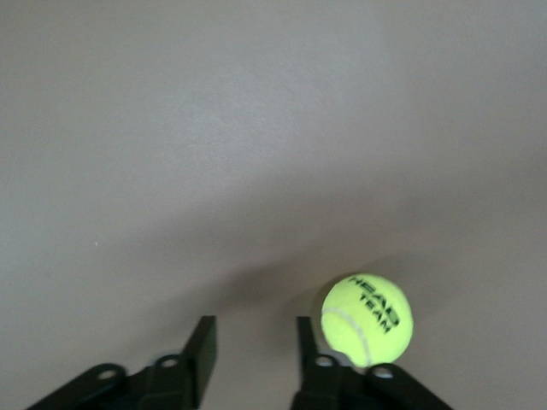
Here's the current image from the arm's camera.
Width of the yellow-green tennis ball please. I need it in m. Just the number.

0.063

Could you estimate how far the yellow-green tennis ball is from the camera? I need it in m. Just the number.

0.220

